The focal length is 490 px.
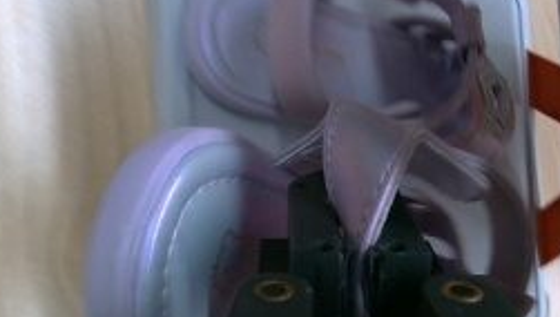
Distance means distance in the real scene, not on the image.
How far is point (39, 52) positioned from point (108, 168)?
4.4 cm

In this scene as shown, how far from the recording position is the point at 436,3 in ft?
0.596

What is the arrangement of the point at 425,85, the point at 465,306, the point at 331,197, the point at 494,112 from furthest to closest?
the point at 425,85 → the point at 494,112 → the point at 331,197 → the point at 465,306

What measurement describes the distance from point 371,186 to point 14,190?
0.117m

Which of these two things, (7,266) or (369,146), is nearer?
(369,146)

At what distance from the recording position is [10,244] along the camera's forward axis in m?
0.153

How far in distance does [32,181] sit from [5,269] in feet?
0.093

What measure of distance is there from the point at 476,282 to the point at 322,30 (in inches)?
6.08

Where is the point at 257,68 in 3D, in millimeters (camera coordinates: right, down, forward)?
(-8, -33, 183)

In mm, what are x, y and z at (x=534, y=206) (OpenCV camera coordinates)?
(171, 32, 317)

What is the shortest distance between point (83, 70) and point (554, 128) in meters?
0.321

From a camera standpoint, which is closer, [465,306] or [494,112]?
[465,306]

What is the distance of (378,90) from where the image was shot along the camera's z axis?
22.6cm

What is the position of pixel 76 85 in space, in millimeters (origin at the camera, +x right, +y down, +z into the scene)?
(-69, -25, 169)

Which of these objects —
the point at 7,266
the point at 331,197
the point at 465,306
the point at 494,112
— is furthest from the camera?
the point at 494,112

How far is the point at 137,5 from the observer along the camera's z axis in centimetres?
18.3

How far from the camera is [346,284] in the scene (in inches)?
3.30

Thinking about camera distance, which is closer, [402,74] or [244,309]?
[244,309]

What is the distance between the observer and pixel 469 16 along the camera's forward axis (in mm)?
166

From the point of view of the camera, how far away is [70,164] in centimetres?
16.5

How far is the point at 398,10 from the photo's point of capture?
0.241 m

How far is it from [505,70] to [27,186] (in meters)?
0.281

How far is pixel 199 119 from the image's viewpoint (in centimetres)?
18.4
